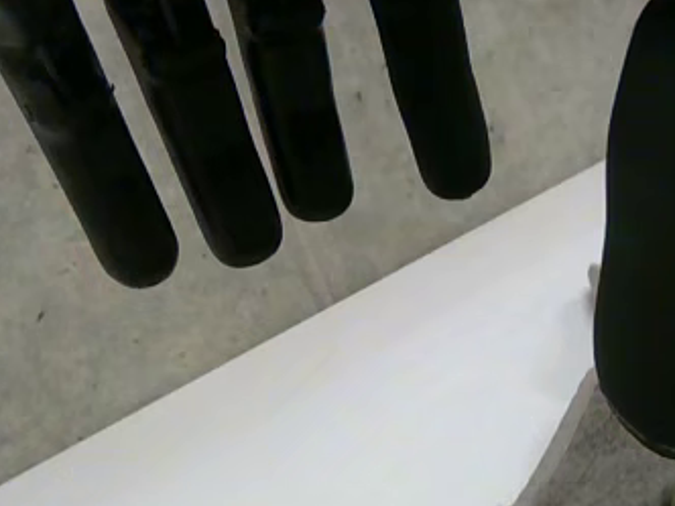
measured depth of point (529, 395): 387 millimetres
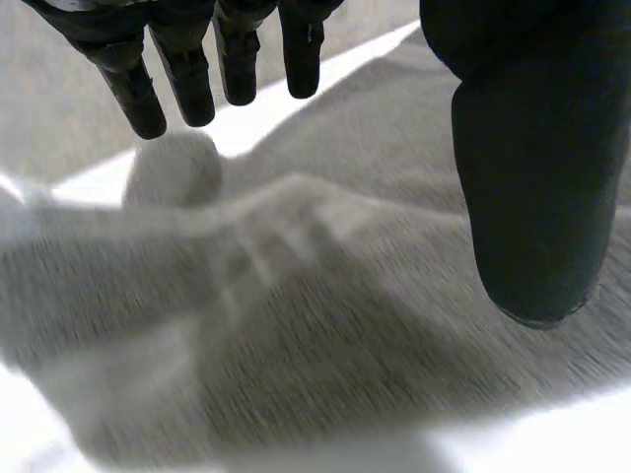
measured depth of point (125, 152): 651 millimetres
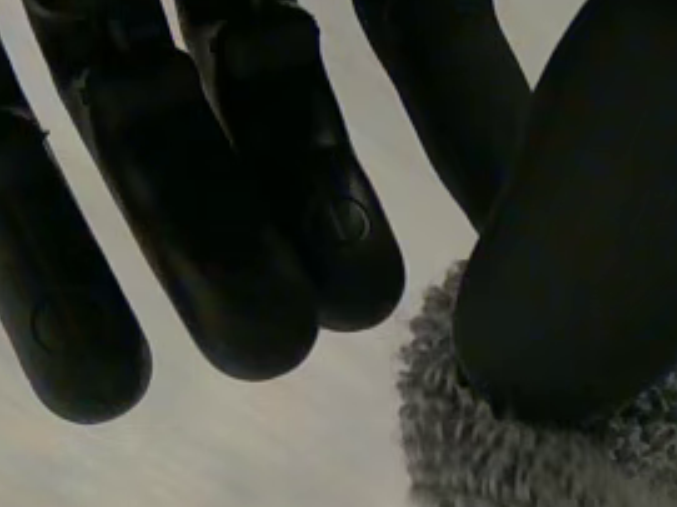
measured depth of point (196, 418): 549 millimetres
